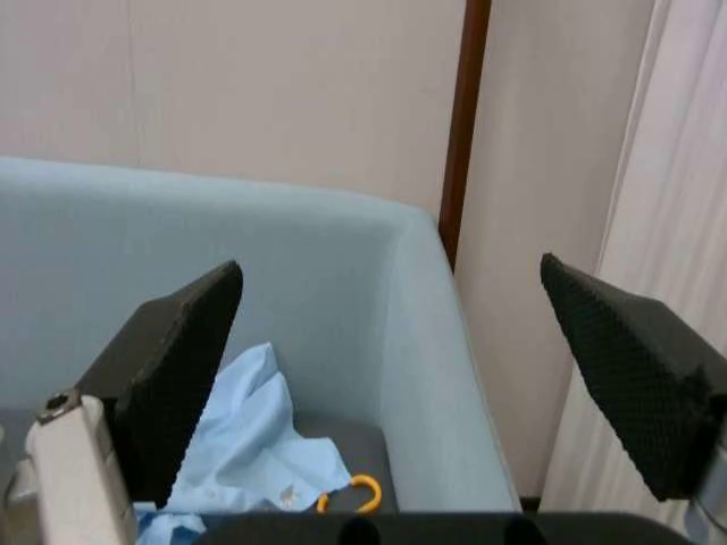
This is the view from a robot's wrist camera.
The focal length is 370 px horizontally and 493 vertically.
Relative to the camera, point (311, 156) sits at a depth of 33.6in.
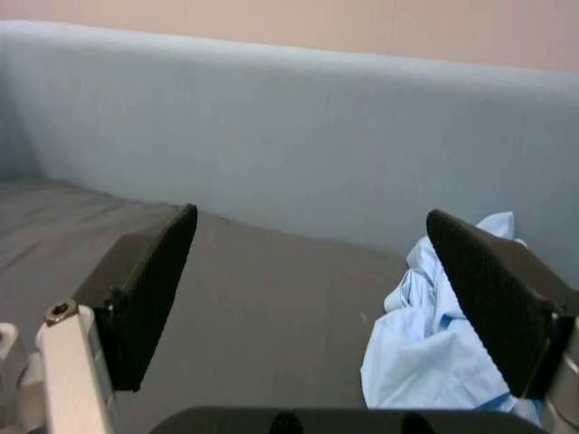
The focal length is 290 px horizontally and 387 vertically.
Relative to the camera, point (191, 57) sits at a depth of 30.8in.
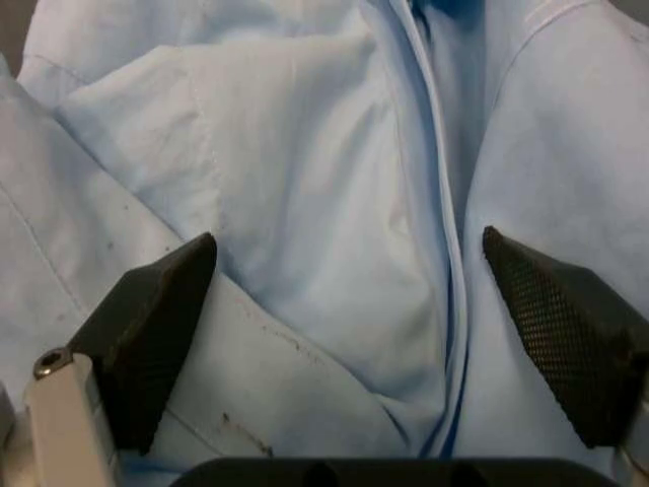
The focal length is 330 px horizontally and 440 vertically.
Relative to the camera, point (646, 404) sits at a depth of 2.7in.
